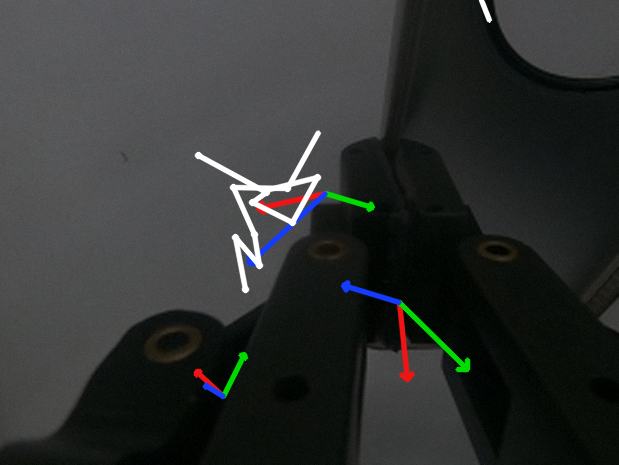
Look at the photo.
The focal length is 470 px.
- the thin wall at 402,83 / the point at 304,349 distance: 7 cm
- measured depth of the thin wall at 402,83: 10 cm
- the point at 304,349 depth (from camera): 6 cm
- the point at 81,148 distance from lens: 24 cm
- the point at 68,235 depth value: 22 cm
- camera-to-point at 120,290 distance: 21 cm
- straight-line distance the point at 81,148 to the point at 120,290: 8 cm
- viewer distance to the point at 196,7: 30 cm
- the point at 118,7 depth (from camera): 29 cm
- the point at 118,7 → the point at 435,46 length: 25 cm
